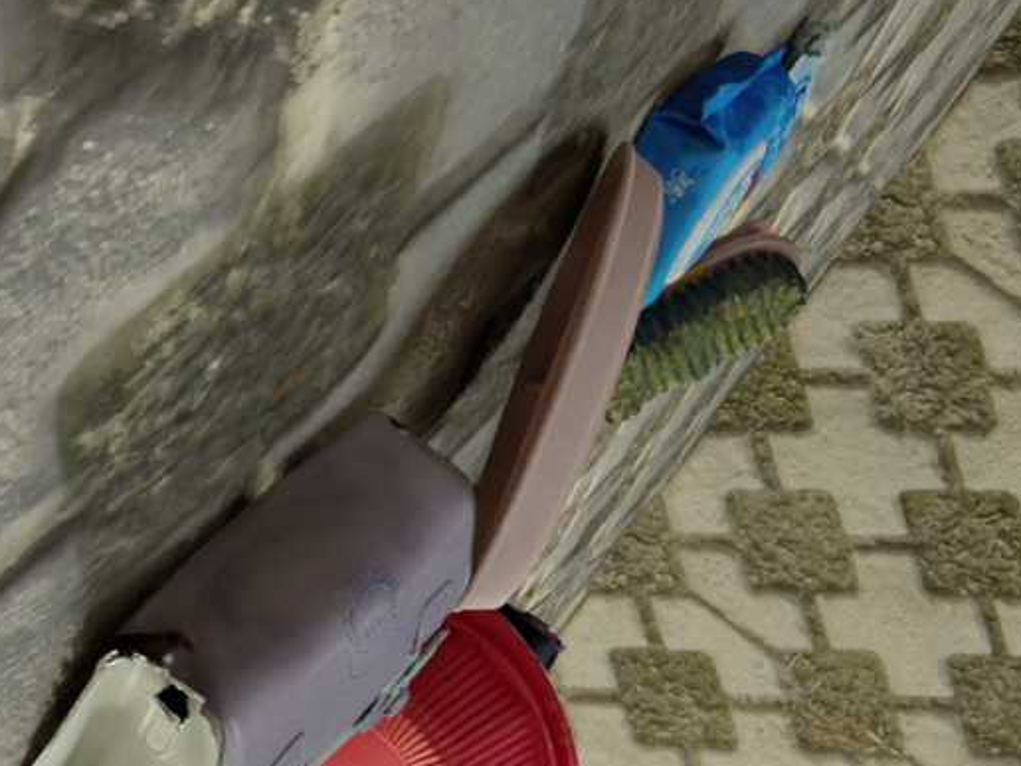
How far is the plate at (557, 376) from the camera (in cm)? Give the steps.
Edges: (643, 157), (478, 611)
Actual span: about 22.6 cm
Span in the image = sqrt((643 - 478)^2 + (611 - 157)^2) = 483 px
Focal length: about 1820 px
Distance = focal length * actual span / span in the image = 1820 * 22.6 / 483 = 85.2 cm
